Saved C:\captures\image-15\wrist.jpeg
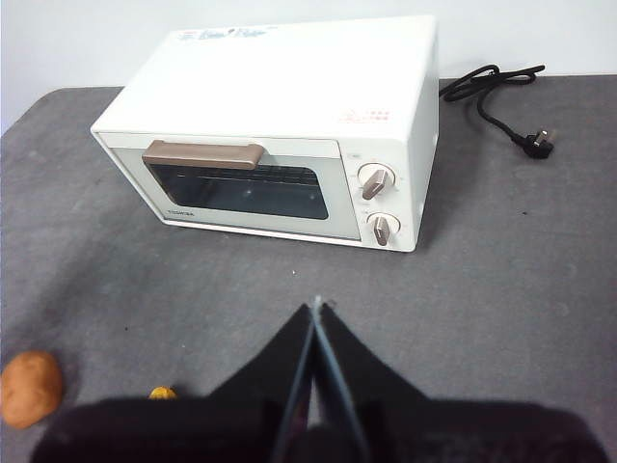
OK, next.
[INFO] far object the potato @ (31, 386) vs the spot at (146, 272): the spot at (146, 272)
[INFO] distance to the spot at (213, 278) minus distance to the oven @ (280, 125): 16 cm
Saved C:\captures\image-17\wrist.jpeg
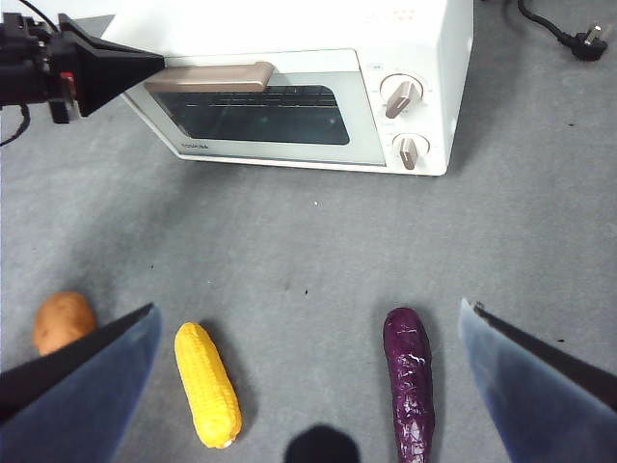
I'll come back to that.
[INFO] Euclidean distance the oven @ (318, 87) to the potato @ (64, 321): 38 cm
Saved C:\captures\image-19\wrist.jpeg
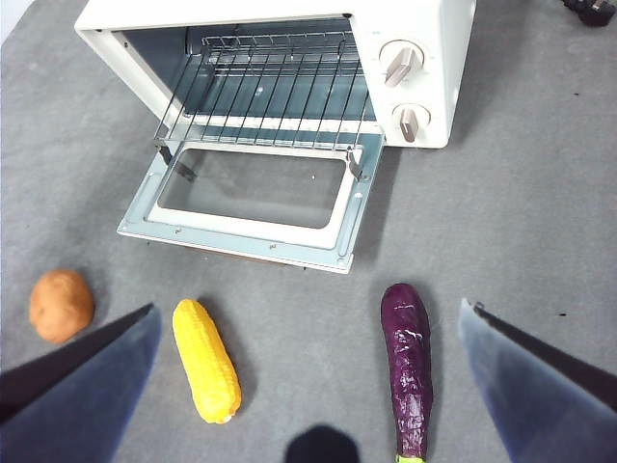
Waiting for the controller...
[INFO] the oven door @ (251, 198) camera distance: 54 cm
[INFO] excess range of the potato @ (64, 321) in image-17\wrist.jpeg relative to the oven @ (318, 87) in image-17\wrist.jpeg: 8 cm
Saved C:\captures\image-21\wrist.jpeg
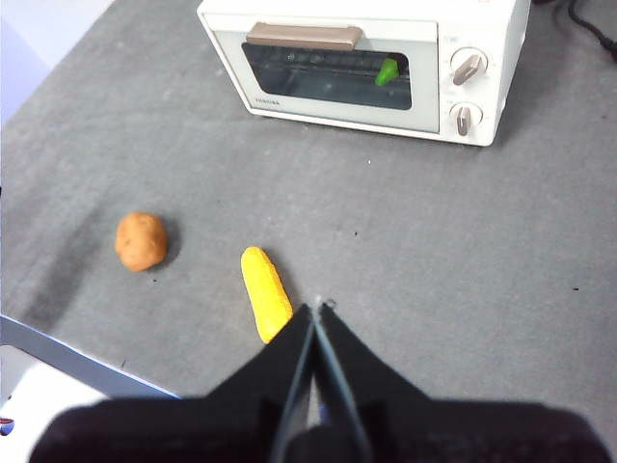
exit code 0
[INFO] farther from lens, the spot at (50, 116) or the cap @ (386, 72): the spot at (50, 116)
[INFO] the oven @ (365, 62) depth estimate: 54 cm
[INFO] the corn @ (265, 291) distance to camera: 50 cm
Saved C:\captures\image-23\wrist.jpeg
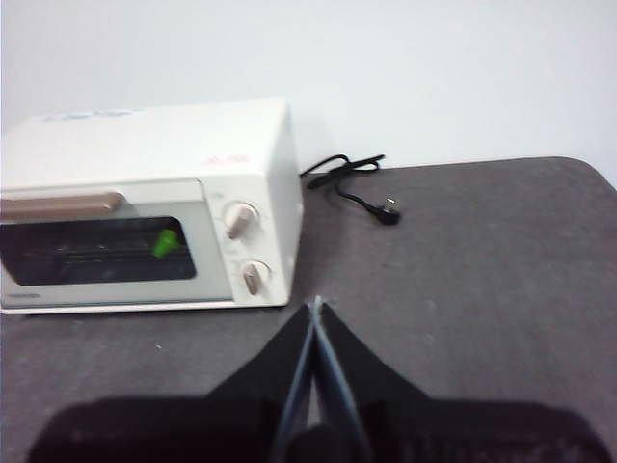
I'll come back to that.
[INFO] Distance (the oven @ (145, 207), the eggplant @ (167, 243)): 6 cm
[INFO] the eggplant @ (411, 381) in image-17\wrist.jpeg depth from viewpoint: 37 cm
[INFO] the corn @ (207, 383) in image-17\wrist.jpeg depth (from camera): 42 cm
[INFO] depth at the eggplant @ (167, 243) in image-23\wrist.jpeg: 48 cm
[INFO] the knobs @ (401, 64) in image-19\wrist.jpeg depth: 35 cm
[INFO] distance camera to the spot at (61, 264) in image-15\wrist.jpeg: 66 cm
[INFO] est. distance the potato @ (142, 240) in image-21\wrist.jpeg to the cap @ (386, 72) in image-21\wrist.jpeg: 37 cm
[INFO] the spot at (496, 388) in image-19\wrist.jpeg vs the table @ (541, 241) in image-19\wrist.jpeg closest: the spot at (496, 388) in image-19\wrist.jpeg
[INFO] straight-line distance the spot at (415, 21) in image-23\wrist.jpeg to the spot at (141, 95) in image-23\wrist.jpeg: 46 cm
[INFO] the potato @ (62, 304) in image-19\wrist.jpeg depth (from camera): 49 cm
